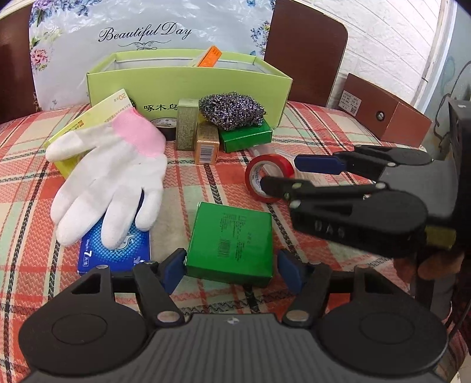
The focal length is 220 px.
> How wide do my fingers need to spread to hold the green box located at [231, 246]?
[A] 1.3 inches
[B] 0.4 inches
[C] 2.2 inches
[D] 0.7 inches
C
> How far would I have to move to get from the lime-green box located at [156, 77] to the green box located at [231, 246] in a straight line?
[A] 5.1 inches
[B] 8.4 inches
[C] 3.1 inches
B
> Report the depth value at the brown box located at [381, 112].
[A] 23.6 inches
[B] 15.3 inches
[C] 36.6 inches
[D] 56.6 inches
B
